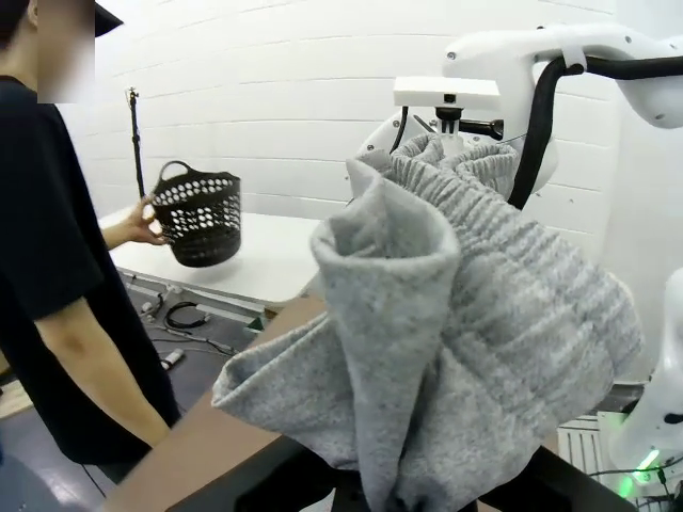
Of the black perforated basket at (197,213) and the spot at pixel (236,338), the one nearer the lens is the black perforated basket at (197,213).
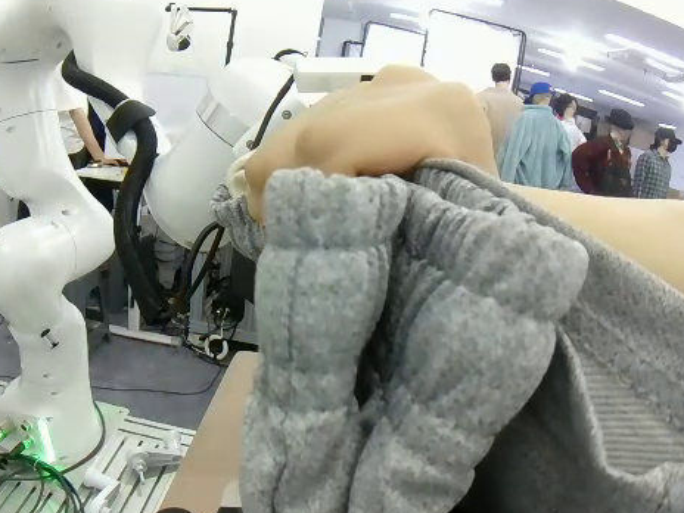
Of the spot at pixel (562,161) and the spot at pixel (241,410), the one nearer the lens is the spot at pixel (241,410).
